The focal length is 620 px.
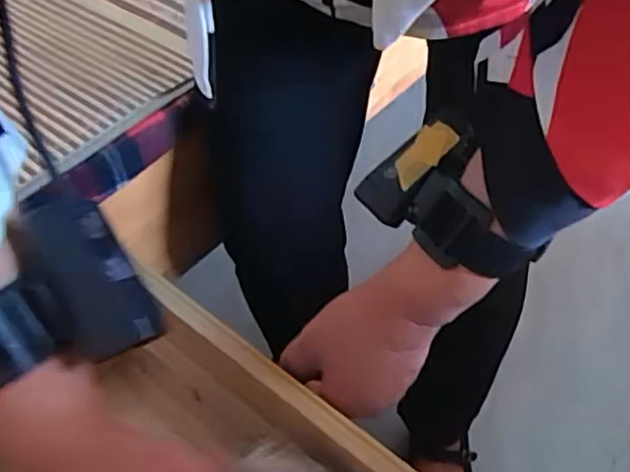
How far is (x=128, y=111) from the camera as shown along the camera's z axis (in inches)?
20.90

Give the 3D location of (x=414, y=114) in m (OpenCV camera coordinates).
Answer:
(0.144, -0.165, 0.884)

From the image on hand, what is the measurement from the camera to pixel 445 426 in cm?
78.6

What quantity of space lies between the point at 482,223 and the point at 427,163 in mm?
55

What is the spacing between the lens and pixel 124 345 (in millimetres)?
271

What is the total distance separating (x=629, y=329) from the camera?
97.6cm

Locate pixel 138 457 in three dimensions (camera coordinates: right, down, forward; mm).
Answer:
(-82, 106, 284)

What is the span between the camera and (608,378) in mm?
913

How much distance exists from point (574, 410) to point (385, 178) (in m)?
0.706

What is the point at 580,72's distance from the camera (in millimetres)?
249

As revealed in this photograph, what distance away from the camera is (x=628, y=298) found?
100.9 centimetres

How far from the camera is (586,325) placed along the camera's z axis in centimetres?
97.8

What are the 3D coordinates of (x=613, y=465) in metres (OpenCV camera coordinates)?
(0.424, 0.327, 0.809)

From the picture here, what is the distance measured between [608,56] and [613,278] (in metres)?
0.900

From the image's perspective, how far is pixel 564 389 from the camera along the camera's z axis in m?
0.906
